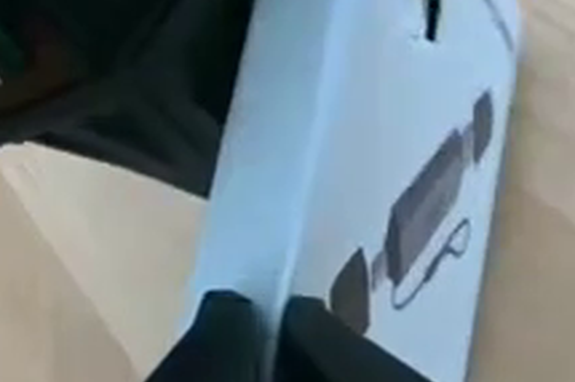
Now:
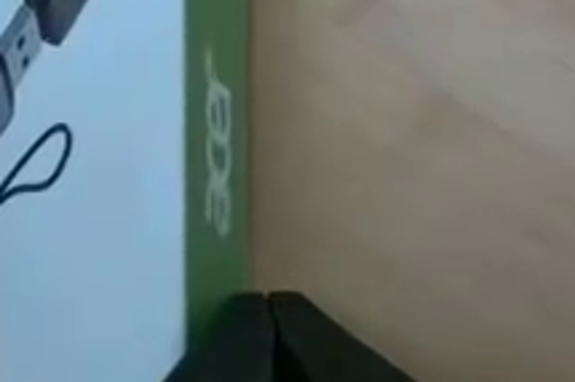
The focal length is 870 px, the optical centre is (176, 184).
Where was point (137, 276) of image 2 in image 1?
out of view
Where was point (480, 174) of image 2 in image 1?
out of view
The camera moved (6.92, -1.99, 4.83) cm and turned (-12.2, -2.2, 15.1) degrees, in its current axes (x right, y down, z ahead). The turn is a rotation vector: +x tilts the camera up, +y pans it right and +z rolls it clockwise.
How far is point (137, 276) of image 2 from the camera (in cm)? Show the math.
Same point in image 1: out of view, so can't triangulate
Depth ≈ 9.9 cm
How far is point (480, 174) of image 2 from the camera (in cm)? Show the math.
Same point in image 1: out of view, so can't triangulate
Depth ≈ 9.3 cm
